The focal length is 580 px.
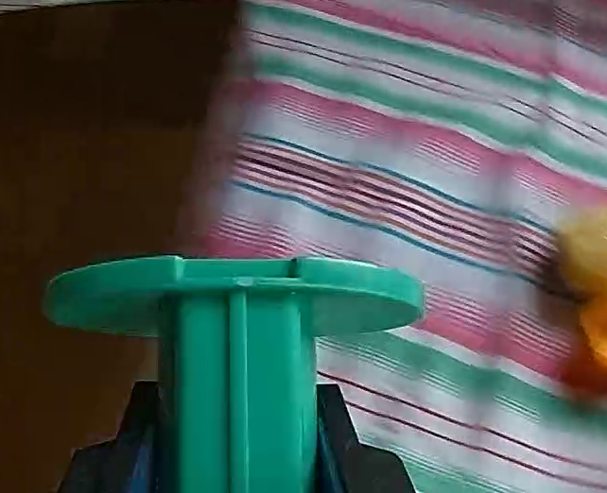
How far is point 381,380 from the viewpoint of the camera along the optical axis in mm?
222

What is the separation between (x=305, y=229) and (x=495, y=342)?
96 mm

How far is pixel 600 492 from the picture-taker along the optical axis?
0.634ft

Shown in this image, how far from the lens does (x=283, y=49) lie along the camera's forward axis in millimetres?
323

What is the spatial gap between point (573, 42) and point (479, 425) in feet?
0.815

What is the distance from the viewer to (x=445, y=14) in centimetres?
33.9

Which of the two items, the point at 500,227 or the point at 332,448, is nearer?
the point at 332,448

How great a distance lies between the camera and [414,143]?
0.933 ft

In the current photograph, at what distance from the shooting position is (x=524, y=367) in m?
0.223

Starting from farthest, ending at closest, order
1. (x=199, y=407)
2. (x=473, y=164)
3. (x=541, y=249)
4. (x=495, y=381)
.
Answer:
(x=473, y=164) → (x=541, y=249) → (x=495, y=381) → (x=199, y=407)

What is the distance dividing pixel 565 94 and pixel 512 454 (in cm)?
20.3

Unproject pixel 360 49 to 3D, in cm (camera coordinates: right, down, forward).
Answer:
(3.5, -11.3, 32.2)

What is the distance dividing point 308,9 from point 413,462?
0.880ft

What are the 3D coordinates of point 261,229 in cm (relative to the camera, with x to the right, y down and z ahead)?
(-1.9, -0.8, 25.8)

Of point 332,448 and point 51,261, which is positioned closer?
point 332,448

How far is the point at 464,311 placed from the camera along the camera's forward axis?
0.237 meters

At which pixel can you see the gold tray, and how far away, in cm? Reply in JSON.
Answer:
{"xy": [68, 173], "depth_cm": 28.5}

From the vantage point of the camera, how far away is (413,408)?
0.216 meters

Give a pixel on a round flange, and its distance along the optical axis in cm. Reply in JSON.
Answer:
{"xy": [237, 418], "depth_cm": 9.1}
